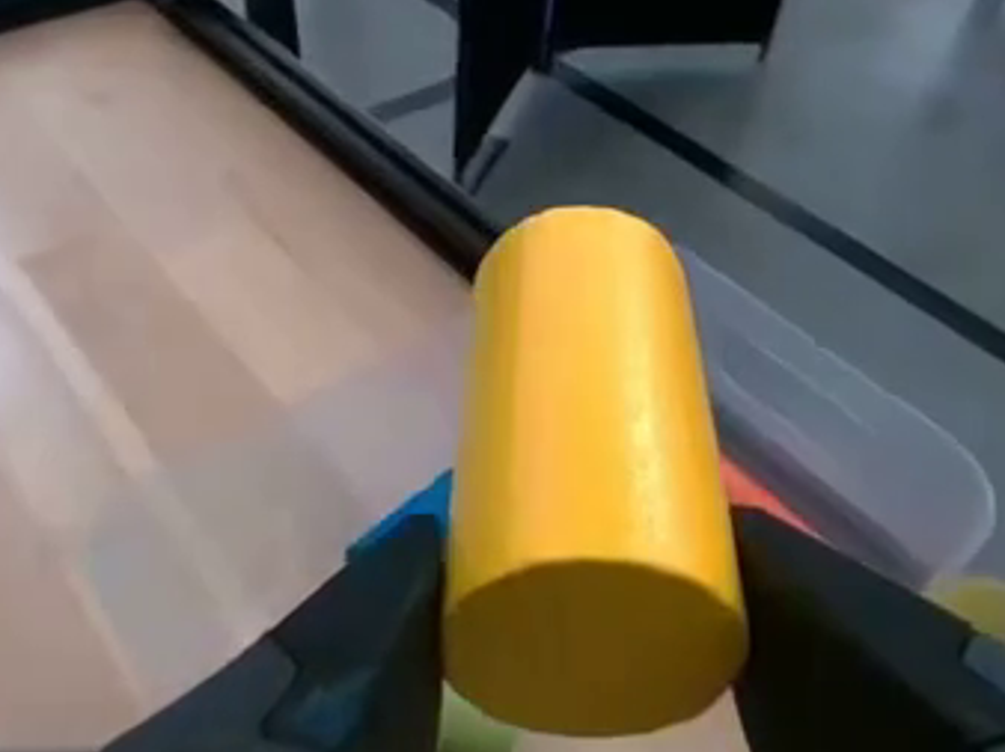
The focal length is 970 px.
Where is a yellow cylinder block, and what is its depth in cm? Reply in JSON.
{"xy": [590, 453], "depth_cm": 9.2}
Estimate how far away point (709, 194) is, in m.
2.016
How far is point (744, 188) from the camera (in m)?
2.030
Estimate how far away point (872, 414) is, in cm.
27.1
